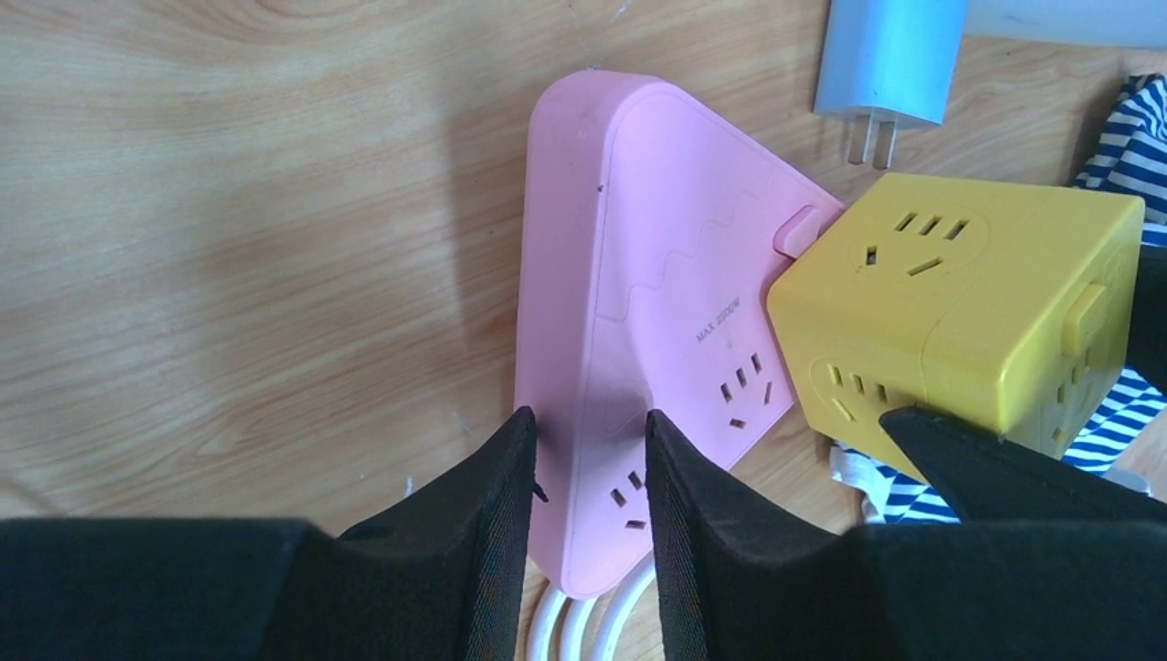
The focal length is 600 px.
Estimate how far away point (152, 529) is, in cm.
3.4
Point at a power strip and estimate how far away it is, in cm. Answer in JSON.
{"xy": [670, 216], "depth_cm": 13.4}
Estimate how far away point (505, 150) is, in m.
0.156
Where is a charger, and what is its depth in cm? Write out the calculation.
Position in the image: (893, 37)
Edge pixels: (820, 67), (949, 89)
Size in the image = sqrt((949 - 820)**2 + (89 - 67)**2) = 131 px
True size ~ 4.2 cm
Distance from the camera = focal length * true size / size in the image = 600 * 4.2 / 131 = 19.2 cm
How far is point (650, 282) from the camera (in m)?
0.136
